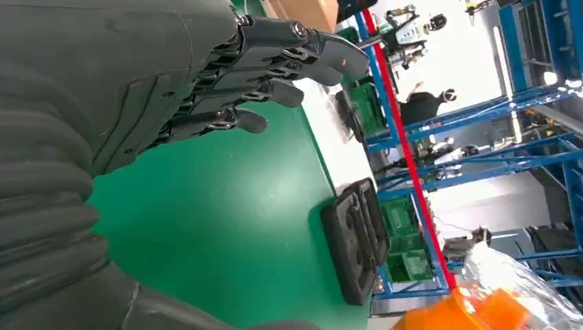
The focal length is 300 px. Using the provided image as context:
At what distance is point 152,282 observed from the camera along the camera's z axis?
287mm

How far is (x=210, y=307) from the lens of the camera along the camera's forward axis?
340mm

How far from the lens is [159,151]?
34.2 cm

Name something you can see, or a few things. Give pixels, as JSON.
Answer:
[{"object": "bottle", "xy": [495, 302]}]
